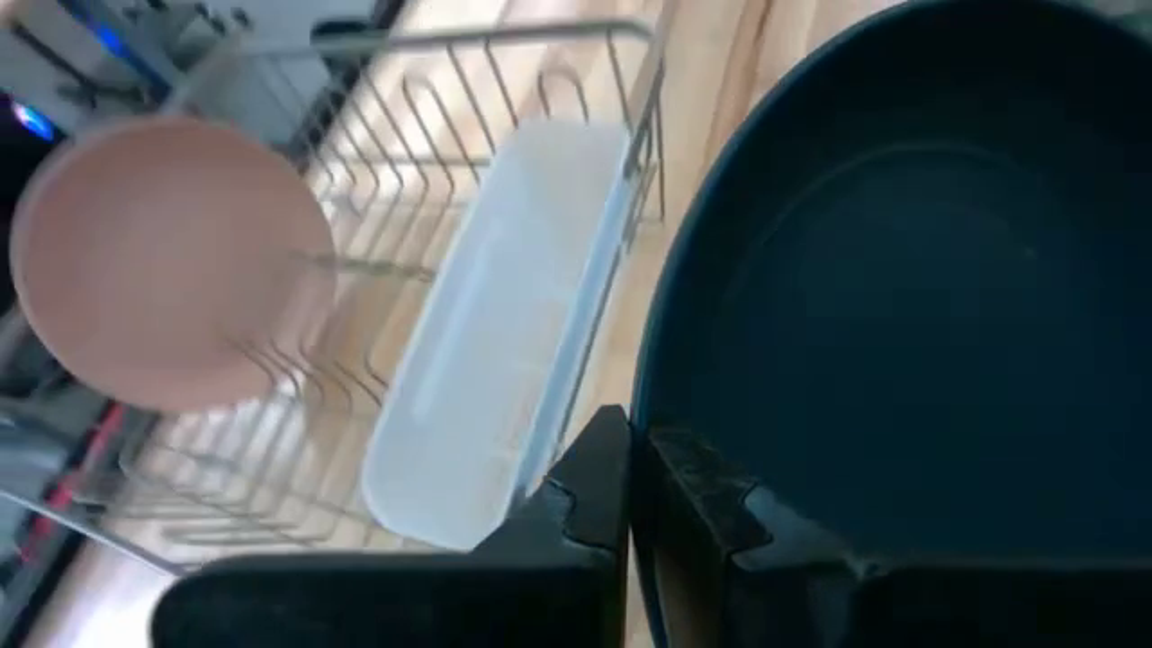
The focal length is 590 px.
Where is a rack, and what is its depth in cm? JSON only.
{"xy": [229, 483], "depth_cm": 43.4}
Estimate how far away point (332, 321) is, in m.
0.476
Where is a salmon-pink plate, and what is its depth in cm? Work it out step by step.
Location: (173, 234)
Edge pixels: (157, 118), (189, 408)
Size in the image = sqrt((189 - 157)^2 + (408 - 118)^2) = 292 px
Physical size: about 18.7 cm
Depth = focal length * physical size / size in the image = 590 * 18.7 / 292 = 37.8 cm
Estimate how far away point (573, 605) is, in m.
0.035
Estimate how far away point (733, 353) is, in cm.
13.9
